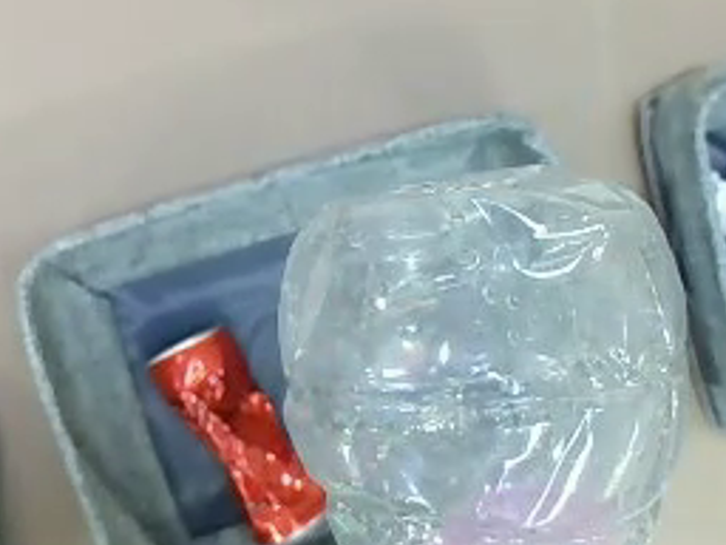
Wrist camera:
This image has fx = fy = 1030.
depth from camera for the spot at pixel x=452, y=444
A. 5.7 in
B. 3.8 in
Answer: B
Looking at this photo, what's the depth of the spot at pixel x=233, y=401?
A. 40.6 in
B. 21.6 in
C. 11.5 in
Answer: B
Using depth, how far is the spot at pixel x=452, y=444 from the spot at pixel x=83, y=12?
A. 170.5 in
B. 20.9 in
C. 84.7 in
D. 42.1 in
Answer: B
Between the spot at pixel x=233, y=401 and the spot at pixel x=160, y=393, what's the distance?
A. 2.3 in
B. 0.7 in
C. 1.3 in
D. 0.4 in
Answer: A
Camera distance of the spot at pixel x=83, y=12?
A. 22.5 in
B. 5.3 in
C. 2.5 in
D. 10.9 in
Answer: A
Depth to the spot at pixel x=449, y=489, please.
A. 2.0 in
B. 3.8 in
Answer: B
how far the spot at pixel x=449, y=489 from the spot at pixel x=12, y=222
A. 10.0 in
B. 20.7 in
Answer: B
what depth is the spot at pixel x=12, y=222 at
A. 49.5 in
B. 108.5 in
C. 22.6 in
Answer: C
